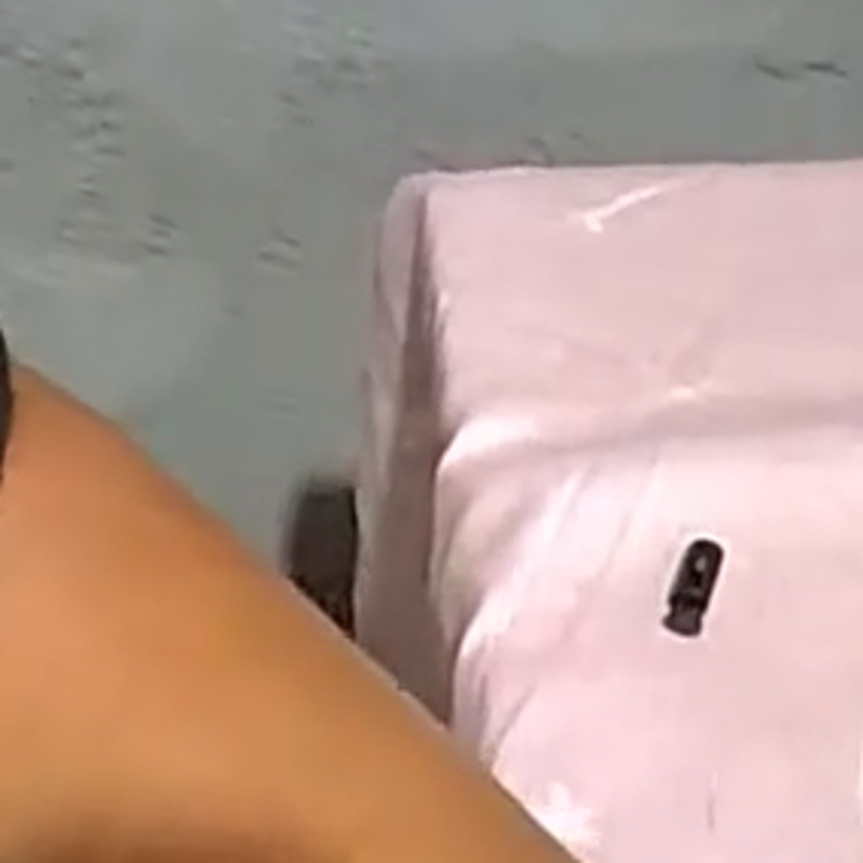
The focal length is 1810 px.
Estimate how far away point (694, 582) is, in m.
0.435
